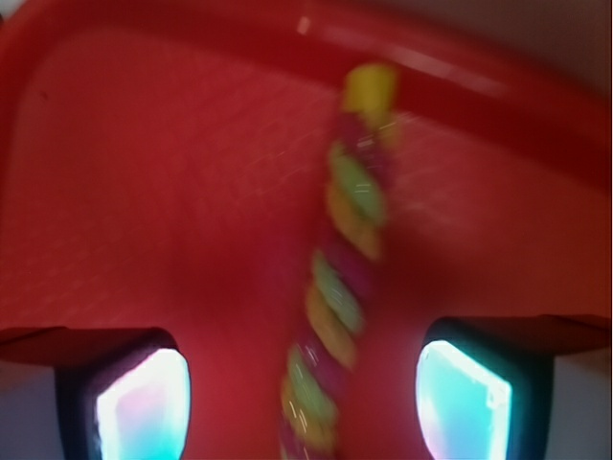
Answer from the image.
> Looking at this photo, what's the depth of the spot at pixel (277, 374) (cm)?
12.3 cm
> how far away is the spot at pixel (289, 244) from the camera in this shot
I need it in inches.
4.7 in
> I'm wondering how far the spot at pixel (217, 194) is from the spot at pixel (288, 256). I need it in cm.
3.5 cm
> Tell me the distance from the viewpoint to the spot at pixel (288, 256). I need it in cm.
11.8 cm
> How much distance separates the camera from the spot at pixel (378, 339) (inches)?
4.6 in
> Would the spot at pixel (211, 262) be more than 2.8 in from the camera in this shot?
yes
